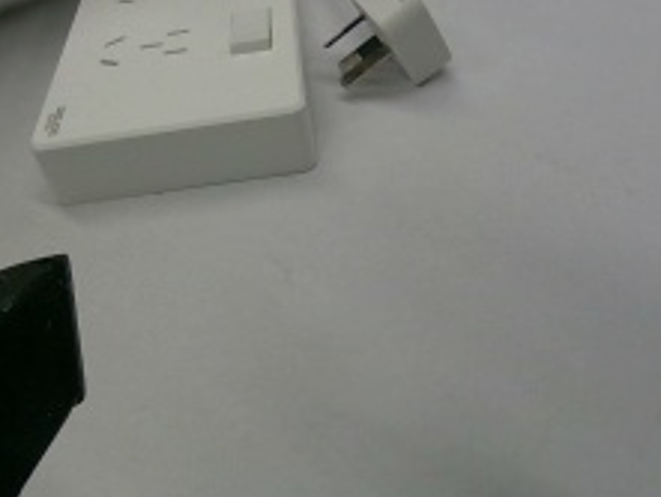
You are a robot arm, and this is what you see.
the spot at pixel (360, 175) depth (from camera):
8.0 inches
front-most of the spot at pixel (387, 480), the spot at pixel (450, 157):
The spot at pixel (387, 480)
which nearer the spot at pixel (267, 199) or the spot at pixel (566, 360):
The spot at pixel (566, 360)
distance from camera to the spot at pixel (623, 115):
8.2 inches
